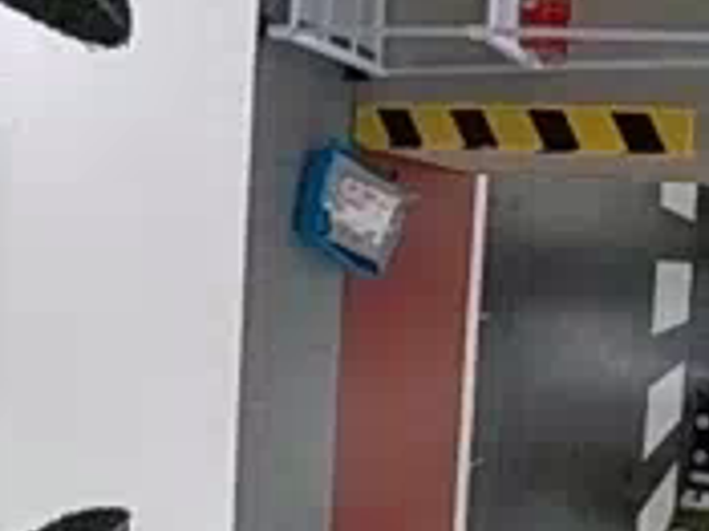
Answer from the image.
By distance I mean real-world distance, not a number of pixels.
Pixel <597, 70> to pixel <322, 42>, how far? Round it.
0.6 m
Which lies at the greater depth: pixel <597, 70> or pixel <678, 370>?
Pixel <678, 370>
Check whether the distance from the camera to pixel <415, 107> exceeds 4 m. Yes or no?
No
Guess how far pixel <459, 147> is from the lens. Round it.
2.0 m
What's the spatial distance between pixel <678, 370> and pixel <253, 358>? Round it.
6.4 m
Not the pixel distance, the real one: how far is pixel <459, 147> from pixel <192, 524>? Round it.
1.7 m
